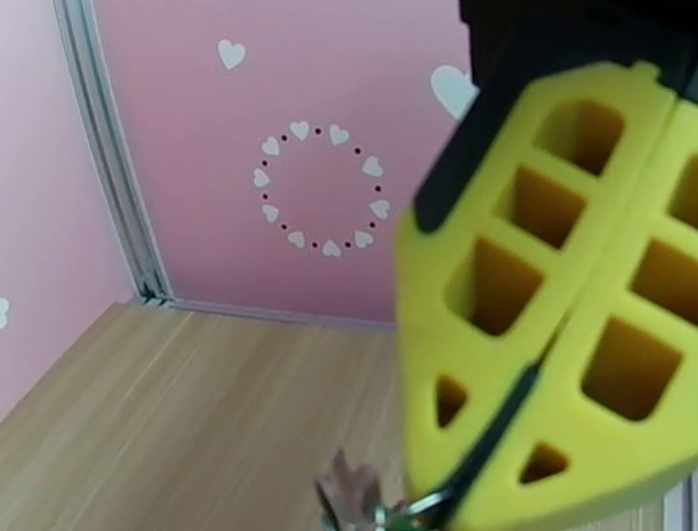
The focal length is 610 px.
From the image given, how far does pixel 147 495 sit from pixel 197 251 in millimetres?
396

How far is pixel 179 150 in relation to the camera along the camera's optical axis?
0.75m

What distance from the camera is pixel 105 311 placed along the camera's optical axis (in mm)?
791

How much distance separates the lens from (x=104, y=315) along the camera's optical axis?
2.561ft

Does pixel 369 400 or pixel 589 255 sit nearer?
pixel 589 255

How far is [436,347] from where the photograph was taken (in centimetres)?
7.0

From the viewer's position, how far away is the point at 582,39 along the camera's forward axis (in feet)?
0.25

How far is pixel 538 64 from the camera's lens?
0.08 metres

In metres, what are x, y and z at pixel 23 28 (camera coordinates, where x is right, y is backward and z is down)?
(-0.409, -0.627, -0.297)

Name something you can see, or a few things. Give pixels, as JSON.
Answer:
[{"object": "keyring", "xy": [501, 430]}]

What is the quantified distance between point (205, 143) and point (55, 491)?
1.465 ft

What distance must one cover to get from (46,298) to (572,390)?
2.491ft

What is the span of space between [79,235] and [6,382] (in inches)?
8.82

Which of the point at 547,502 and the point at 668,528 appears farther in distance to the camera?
the point at 668,528

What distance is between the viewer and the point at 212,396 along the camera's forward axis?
608 mm

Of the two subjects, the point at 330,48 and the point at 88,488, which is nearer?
the point at 88,488

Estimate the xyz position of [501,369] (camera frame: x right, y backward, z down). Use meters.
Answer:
(0.017, -0.066, 0.012)

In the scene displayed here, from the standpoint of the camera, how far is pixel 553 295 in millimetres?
66
